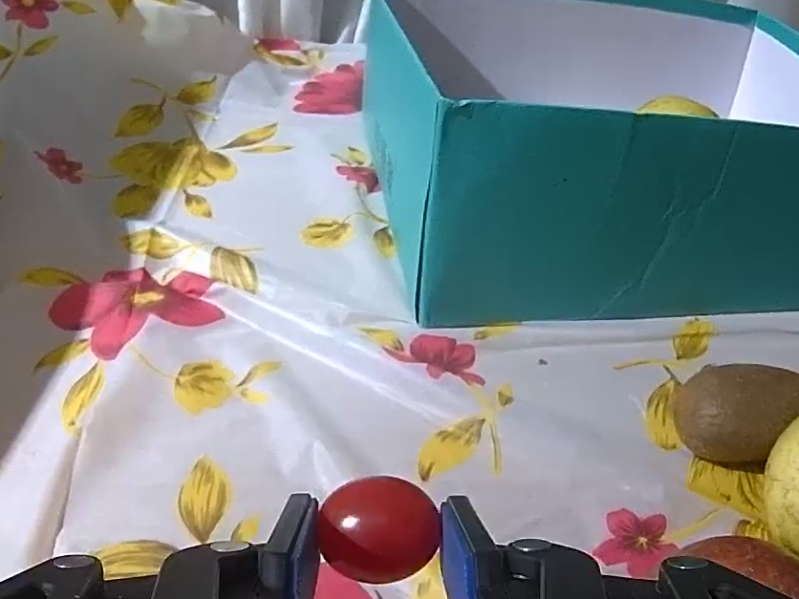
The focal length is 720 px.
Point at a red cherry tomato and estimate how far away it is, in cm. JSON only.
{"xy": [378, 541], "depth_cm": 13.4}
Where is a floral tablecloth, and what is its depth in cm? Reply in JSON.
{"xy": [183, 305], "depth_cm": 31.9}
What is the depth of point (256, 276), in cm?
33.5
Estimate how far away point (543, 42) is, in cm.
43.3
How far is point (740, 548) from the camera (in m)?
0.172
